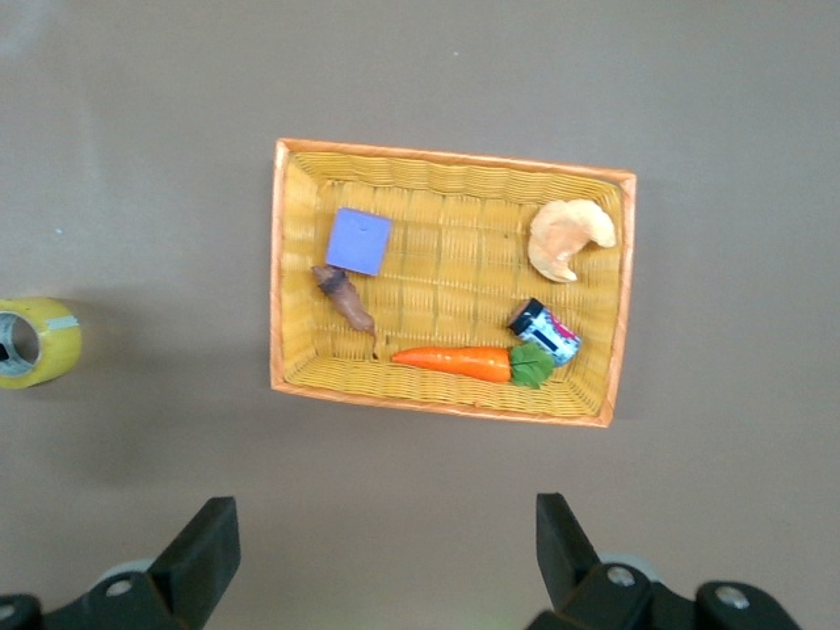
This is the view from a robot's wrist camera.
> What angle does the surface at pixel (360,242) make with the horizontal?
around 5°
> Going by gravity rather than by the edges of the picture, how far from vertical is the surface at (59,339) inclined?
around 3°
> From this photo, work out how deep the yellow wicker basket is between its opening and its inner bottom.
around 7 centimetres
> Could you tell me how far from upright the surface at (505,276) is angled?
around 88°
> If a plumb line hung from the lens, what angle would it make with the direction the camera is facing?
around 7°
